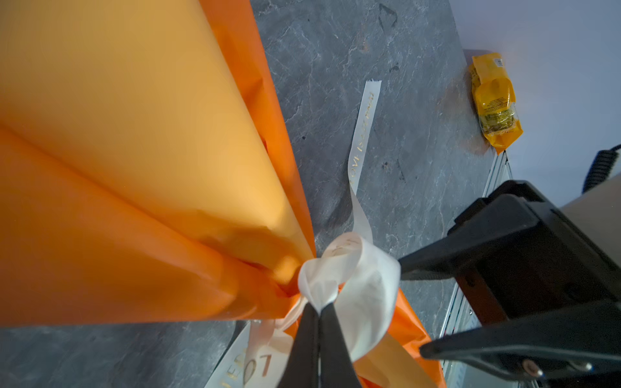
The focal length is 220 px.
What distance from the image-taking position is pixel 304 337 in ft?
0.24

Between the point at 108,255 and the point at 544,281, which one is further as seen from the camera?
the point at 544,281

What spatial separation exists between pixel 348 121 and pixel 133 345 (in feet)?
0.81

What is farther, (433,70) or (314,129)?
(433,70)

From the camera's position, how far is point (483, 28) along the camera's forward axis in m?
0.48

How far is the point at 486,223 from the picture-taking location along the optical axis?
115 millimetres

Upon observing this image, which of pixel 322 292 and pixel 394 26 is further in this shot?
pixel 394 26

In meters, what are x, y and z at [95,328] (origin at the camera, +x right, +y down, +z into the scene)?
(-0.123, 0.072, 0.122)

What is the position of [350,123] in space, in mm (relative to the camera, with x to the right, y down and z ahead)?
(41, -72, 249)

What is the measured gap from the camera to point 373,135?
0.895 feet

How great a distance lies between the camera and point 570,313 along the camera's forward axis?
0.09 m

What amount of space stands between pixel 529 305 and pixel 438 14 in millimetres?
458

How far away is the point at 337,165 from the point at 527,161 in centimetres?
68.5

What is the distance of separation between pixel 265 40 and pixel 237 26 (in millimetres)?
72

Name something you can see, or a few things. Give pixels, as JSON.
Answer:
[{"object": "cream lettered ribbon", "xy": [353, 268]}]

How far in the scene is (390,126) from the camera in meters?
0.29

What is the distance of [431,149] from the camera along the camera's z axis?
360 mm

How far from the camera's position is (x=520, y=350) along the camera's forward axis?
85mm
